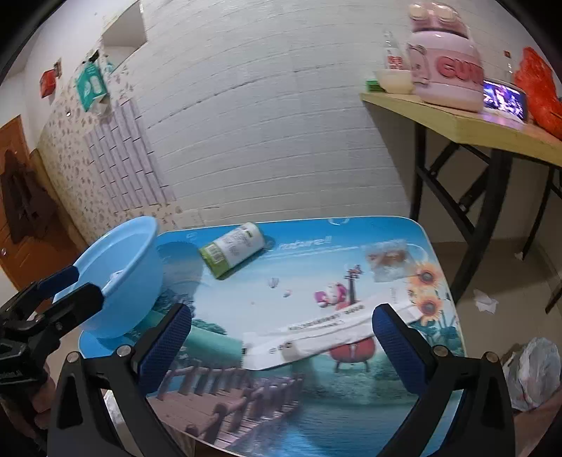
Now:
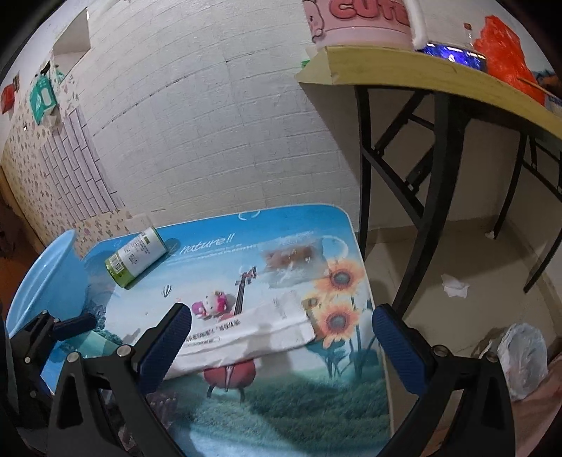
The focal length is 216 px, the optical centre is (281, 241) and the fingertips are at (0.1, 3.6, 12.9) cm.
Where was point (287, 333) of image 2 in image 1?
[402, 314]
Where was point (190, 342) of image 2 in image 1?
[314, 326]
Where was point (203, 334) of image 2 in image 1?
[328, 318]
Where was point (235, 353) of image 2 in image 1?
[365, 330]
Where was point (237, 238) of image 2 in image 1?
[335, 240]
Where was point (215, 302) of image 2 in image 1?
[337, 291]
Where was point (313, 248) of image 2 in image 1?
[405, 253]
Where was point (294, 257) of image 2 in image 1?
[396, 258]
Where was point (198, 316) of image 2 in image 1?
[320, 304]
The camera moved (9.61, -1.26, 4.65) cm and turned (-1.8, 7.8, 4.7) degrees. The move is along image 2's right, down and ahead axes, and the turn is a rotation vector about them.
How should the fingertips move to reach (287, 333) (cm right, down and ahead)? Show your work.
In image 1: (402, 314)
Lens distortion: too large to triangulate
Depth ≈ 15.6 cm
Right of the camera ≈ 0.5 cm
Down from the camera ≈ 7.2 cm
Offset = (right, down, depth) − fingertips = (0.5, 7.2, 15.6) − (0.1, 3.6, 12.9) = (0.4, 3.6, 2.7) cm
Between the fingers? no
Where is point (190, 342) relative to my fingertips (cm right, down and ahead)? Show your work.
In image 1: (314, 326)
Lens distortion: too large to triangulate
Depth ≈ 16.9 cm
Right of the camera ≈ -8.3 cm
Down from the camera ≈ 9.2 cm
Offset = (right, down, depth) − fingertips = (-8.3, 9.2, 16.9) − (0.1, 3.6, 12.9) = (-8.4, 5.6, 4.0) cm
Between the fingers? no
